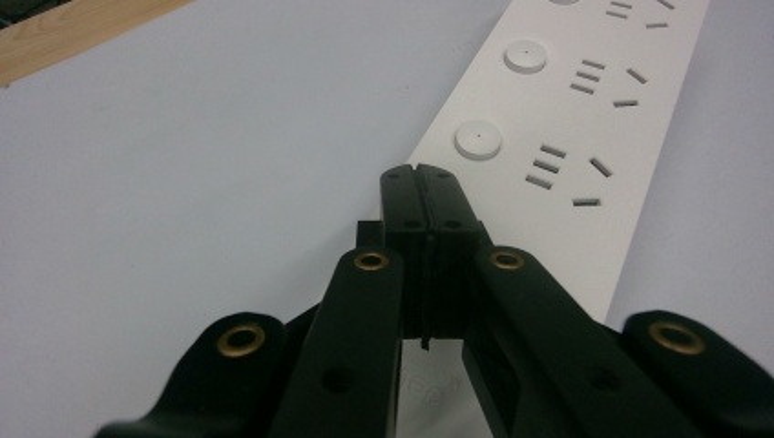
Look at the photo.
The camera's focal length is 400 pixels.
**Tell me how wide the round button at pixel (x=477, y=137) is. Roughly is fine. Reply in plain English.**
Probably around 14mm.

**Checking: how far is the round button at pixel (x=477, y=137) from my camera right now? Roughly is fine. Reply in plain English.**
Close to 125mm.

